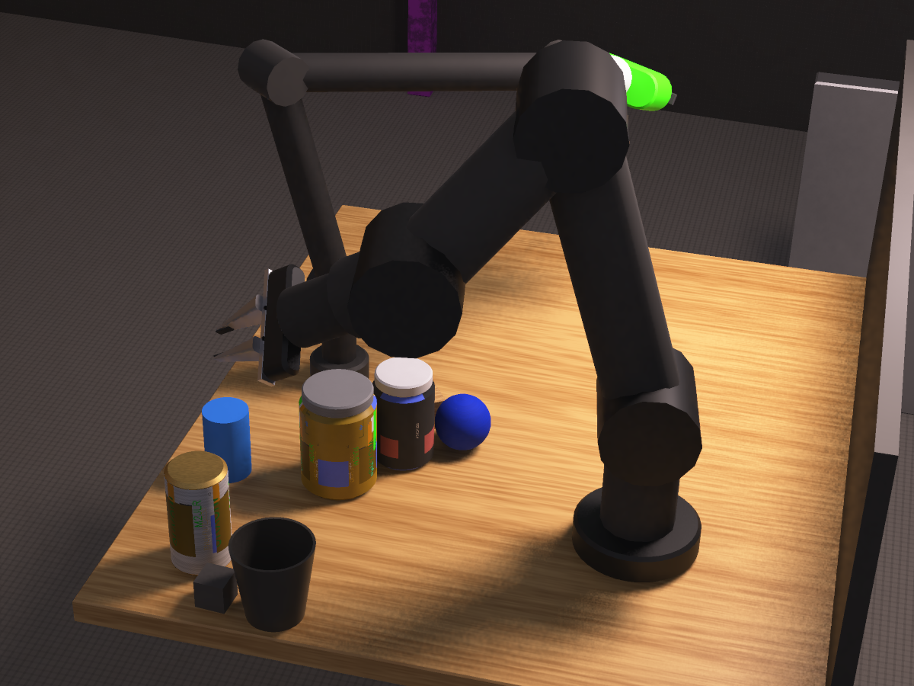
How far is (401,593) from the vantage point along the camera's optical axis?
1805 mm

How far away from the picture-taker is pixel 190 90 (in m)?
4.830

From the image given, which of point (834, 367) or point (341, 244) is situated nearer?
point (341, 244)

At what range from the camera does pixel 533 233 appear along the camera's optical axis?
248.8 centimetres

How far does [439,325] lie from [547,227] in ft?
8.589

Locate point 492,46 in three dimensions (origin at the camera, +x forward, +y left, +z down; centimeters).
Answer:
(484.5, -10.0, -84.1)

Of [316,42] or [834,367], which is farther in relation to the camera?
[316,42]

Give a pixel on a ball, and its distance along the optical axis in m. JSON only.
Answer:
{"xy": [462, 421], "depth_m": 1.984}

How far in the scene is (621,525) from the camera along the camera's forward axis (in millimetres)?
1827

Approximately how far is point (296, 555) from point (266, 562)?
0.112ft

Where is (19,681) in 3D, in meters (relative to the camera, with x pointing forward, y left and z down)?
(2.806, 0.719, 0.555)

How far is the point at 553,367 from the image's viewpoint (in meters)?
2.184

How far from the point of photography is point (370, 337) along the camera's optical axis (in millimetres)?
1600

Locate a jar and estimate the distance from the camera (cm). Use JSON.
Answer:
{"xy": [404, 413], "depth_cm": 193.9}

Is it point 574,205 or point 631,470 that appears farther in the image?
point 631,470

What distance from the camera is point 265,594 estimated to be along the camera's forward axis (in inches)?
67.37

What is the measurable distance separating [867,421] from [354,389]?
56.5 cm

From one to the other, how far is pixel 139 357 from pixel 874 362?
2.221m

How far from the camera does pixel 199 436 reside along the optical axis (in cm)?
203.9
